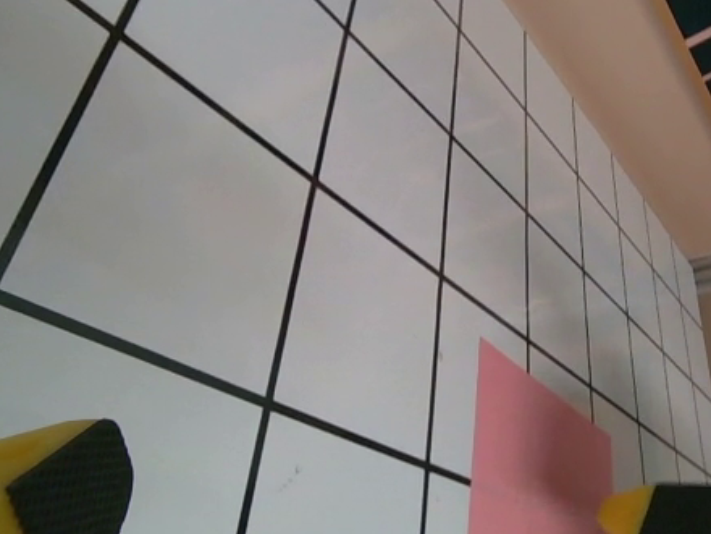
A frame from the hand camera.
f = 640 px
hand lateral shift for the pink sheet at pixel 543,471 (centimeters): right 6.8
the pink sheet at pixel 543,471 up/down offset (gripper frame) (centimeters): down 23.8
